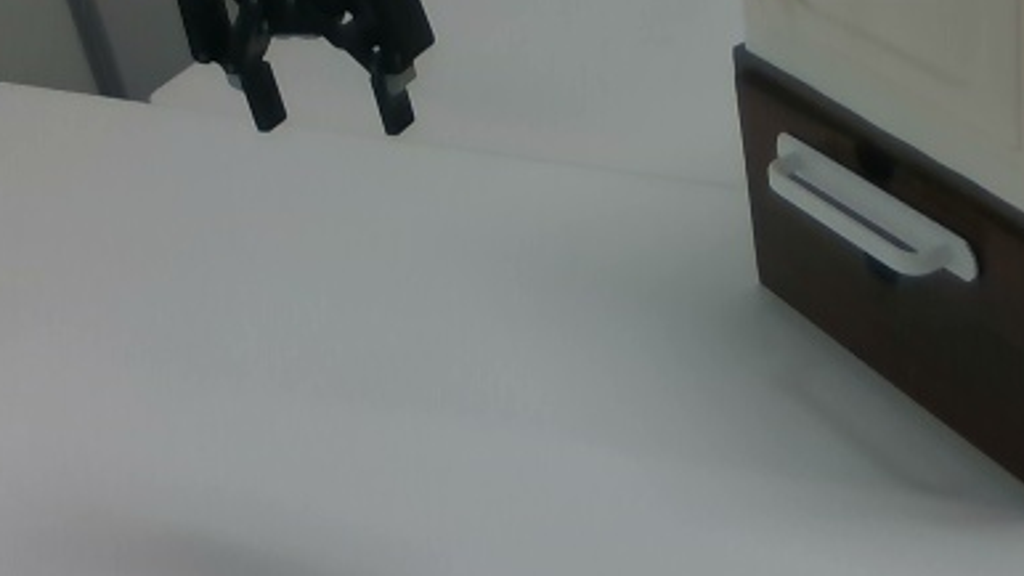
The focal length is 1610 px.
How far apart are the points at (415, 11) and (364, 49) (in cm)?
3.4
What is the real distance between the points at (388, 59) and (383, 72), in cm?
1.0
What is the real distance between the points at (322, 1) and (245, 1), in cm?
4.6
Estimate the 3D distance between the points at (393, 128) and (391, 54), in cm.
4.8
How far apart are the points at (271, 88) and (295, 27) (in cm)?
6.8
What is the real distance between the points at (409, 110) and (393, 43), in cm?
4.8
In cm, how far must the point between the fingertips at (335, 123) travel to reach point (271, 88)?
4.8
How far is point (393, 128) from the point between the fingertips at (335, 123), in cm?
5.1
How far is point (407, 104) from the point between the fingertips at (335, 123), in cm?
5.6
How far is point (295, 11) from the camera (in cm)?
87.6
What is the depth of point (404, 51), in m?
0.869
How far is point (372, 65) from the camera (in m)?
0.883
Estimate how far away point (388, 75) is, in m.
0.890
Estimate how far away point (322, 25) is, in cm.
87.7
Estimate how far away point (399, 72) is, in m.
0.894
